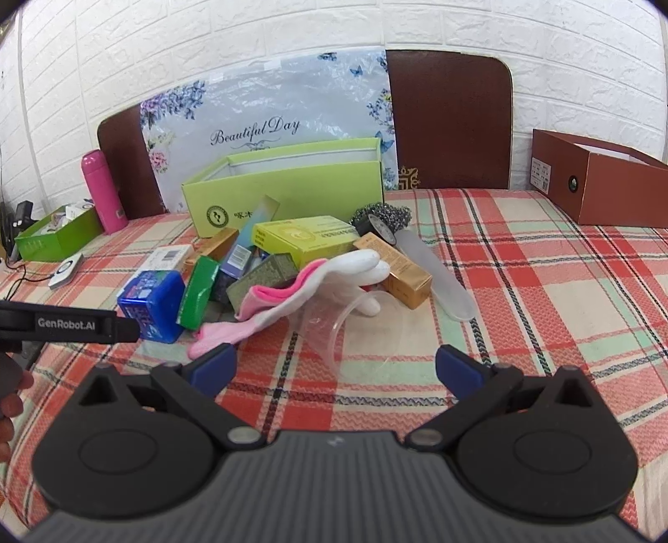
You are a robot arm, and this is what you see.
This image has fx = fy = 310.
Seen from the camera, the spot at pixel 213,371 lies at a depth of 0.103 m.
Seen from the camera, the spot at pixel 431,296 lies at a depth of 0.285 m.
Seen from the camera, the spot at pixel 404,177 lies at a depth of 0.511 m.
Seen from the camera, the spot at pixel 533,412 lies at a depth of 0.056 m.
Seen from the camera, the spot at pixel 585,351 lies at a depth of 0.192 m.
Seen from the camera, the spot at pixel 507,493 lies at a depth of 0.035 m.
